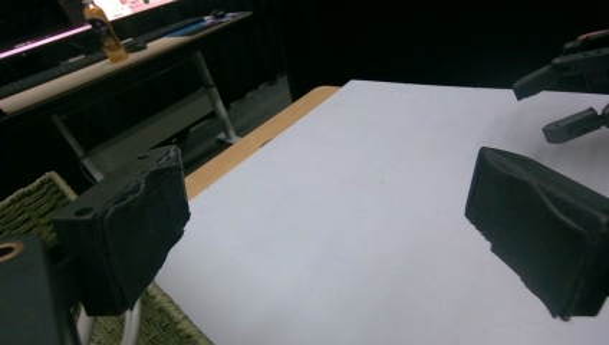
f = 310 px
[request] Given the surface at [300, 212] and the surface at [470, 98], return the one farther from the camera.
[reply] The surface at [470, 98] is the farther one.
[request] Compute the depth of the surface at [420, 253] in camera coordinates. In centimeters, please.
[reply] Depth: 29.9 centimetres.
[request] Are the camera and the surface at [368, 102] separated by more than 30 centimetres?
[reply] yes
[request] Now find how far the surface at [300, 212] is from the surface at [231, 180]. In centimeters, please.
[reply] My estimate is 14.5 centimetres.
